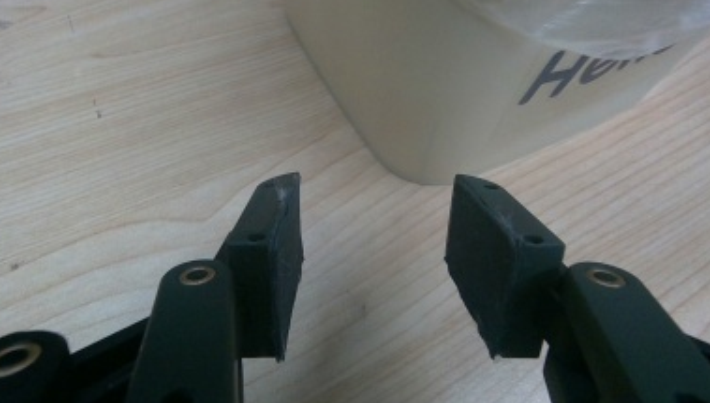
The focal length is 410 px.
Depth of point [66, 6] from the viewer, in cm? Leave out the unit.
20.7
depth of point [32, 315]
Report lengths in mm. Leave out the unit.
130
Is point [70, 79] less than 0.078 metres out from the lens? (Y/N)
N
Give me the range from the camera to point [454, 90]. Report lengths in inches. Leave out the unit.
4.5
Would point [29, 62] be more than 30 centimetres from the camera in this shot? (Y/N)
N
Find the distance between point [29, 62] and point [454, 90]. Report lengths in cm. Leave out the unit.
20.0
